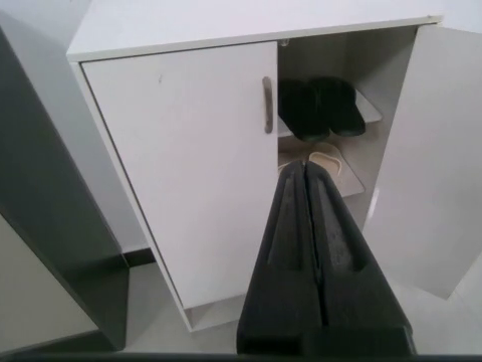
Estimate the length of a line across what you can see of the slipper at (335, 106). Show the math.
Actual size ≈ 7.7 cm
Endpoints: (317, 112), (354, 101)
Size in the image = √((354 - 317)² + (112 - 101)²) = 39 px
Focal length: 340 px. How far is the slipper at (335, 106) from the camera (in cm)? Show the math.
Depth = focal length · actual size / size in the image = 340 · 7.7 / 39 = 67.1 cm
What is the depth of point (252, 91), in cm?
45.9
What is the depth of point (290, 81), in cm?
71.0
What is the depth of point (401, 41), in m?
0.532
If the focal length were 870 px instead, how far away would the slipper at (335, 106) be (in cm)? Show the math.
Depth = focal length · actual size / size in the image = 870 · 7.7 / 39 = 171.8 cm
